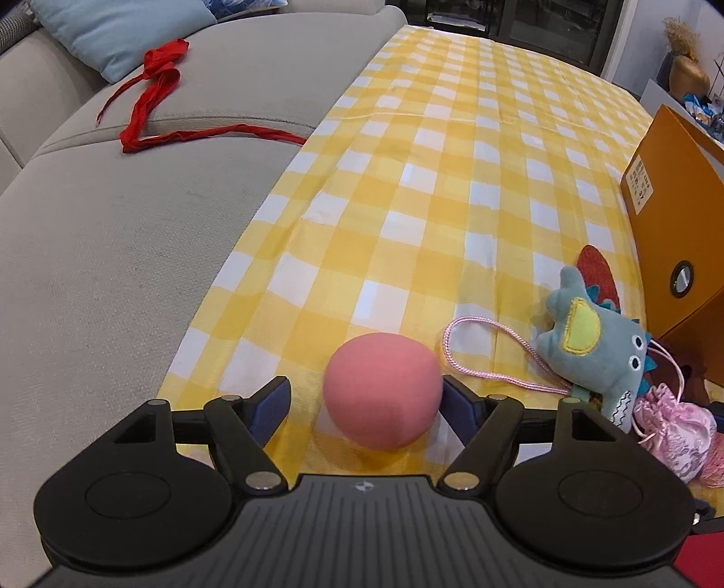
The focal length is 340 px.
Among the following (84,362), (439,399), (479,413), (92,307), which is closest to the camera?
(479,413)

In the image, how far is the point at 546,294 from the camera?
200 millimetres

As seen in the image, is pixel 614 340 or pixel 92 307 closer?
pixel 614 340

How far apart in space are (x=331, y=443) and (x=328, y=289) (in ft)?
0.288

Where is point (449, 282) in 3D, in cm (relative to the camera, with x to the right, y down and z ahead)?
(5.2, -1.2, 20.3)

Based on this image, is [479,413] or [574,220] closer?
[479,413]

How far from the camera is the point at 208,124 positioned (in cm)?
32.1

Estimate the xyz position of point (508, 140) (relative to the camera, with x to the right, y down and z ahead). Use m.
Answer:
(0.148, -0.166, 0.296)

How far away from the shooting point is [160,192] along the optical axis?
0.813ft

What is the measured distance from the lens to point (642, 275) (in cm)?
21.0

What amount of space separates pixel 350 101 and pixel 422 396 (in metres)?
0.333

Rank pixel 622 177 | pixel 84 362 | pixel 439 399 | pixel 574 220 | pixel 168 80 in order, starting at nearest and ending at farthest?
pixel 439 399
pixel 84 362
pixel 574 220
pixel 622 177
pixel 168 80

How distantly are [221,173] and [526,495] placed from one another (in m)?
0.307

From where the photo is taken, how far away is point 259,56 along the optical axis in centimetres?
42.2

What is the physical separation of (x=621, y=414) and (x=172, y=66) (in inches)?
25.06

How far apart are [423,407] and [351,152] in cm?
22.3

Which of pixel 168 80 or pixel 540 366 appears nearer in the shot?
pixel 540 366

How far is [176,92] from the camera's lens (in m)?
0.350

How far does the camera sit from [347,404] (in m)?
0.123

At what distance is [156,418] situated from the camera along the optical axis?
0.239 ft

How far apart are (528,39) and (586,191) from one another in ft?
7.942

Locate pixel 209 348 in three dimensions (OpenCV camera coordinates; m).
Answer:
(-0.086, 0.026, 0.174)

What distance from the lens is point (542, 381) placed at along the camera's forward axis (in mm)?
171
